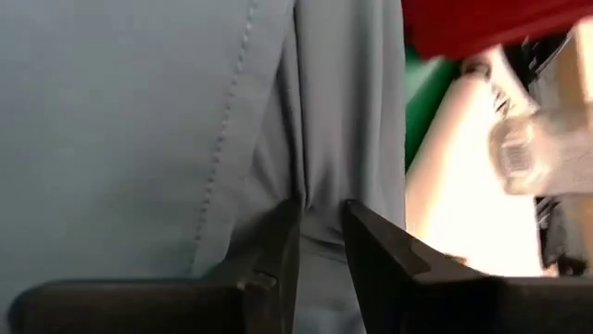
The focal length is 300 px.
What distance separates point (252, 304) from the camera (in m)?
0.038

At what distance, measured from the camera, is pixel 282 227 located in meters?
0.079

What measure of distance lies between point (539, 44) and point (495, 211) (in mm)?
192

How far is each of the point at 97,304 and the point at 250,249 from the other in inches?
1.42

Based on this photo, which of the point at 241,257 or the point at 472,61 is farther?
the point at 472,61

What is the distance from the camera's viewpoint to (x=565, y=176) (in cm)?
25.6

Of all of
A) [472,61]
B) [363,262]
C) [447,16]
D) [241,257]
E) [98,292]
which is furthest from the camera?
[472,61]

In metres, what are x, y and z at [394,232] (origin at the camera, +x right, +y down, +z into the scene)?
(0.025, 0.017, 0.077)

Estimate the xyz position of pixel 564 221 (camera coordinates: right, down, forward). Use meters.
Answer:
(0.324, 0.066, 0.356)

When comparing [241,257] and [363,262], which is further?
[363,262]

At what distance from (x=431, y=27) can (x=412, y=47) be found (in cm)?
2.7

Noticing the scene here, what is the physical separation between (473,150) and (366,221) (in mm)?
216

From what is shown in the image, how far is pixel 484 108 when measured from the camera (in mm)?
265

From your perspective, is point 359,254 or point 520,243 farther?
point 520,243

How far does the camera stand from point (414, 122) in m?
0.247

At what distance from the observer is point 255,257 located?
0.064m

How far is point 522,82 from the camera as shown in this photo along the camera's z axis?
1.045 ft

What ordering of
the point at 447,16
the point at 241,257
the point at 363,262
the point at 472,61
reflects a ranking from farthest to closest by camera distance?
the point at 472,61, the point at 447,16, the point at 363,262, the point at 241,257

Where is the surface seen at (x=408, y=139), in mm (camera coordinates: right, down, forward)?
(91, -22, 242)

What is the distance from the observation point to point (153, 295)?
34mm

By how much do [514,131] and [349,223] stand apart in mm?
259

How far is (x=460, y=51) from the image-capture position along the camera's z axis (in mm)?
218

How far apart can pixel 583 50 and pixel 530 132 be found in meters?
0.208
